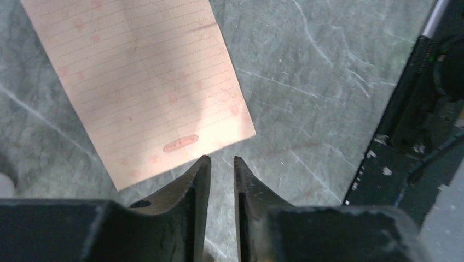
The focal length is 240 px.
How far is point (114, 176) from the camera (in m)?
0.216
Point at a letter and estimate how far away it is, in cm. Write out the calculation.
Position in the image: (142, 82)
Endpoints: (68, 96), (221, 33)
Size in pixels = √((221 − 68)² + (96 − 33)²) = 165 px
Real size ≈ 14.2 cm
Depth = focal length × real size / size in pixels = 240 × 14.2 / 165 = 20.7 cm
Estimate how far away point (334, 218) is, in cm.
3.3
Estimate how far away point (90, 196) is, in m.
0.215
